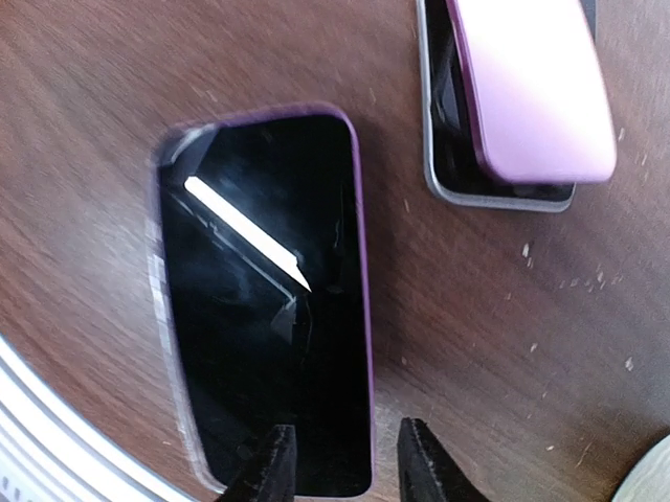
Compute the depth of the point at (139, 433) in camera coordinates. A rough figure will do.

13 centimeters

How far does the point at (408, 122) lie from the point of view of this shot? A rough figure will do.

13 centimeters

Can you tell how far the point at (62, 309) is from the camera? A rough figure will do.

12 centimeters

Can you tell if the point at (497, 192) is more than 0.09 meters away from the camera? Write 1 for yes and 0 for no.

1

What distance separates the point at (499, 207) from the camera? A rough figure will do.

13 centimeters

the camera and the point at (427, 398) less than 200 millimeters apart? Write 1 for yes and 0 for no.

1

